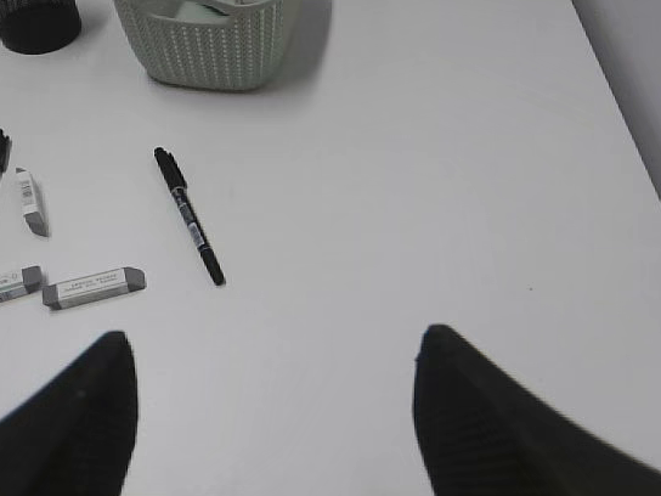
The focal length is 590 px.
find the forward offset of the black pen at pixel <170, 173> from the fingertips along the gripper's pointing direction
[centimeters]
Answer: I'd say 34.2 cm.
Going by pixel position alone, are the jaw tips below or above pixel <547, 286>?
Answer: The jaw tips appear below pixel <547, 286> in the picture.
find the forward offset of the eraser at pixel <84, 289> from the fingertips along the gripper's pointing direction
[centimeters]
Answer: I'd say 24.9 cm.
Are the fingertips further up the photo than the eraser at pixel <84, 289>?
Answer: No.
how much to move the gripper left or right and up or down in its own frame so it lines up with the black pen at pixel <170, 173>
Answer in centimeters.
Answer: To line the gripper up with the black pen at pixel <170, 173> in its own frame, it should move 7.7 cm left and 6.4 cm down.
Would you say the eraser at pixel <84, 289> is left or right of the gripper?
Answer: Going by the photo, left.
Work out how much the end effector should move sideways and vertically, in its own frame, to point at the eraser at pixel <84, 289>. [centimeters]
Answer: The sideways and vertical offset from the gripper's axis to the eraser at pixel <84, 289> is 12.3 cm left and 11.4 cm down.
